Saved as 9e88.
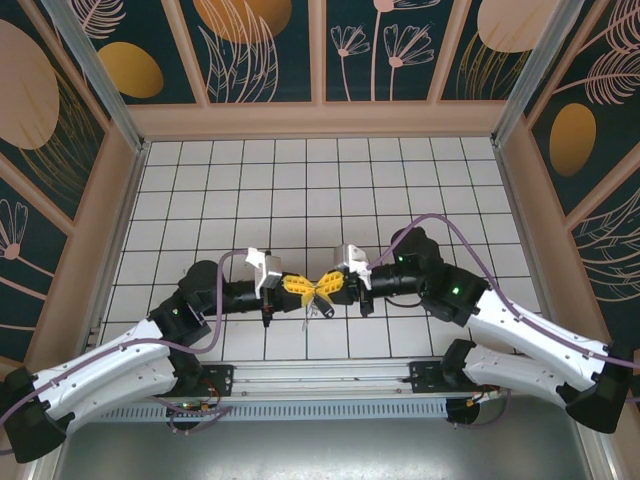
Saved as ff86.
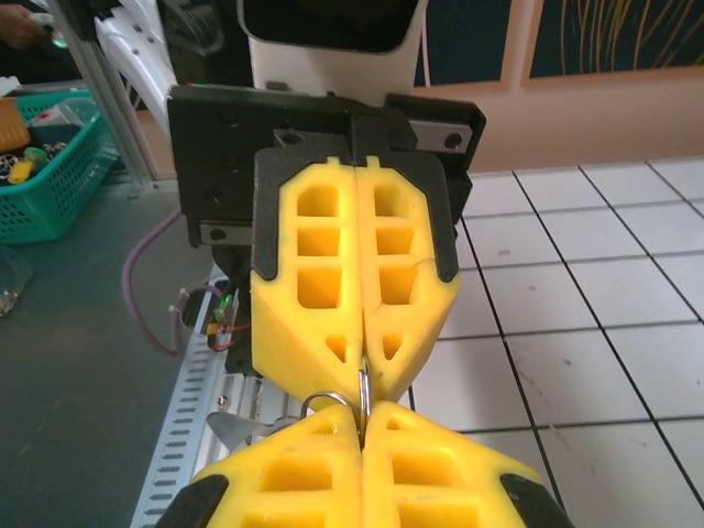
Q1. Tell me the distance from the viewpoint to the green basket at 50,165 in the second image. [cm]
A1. roughly 56.0 cm

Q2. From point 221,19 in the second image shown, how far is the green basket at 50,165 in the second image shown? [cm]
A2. roughly 47.3 cm

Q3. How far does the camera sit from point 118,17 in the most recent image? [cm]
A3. roughly 36.2 cm

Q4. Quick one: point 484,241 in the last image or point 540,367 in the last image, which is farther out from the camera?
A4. point 484,241 in the last image

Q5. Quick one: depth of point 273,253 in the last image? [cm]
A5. roughly 10.1 cm

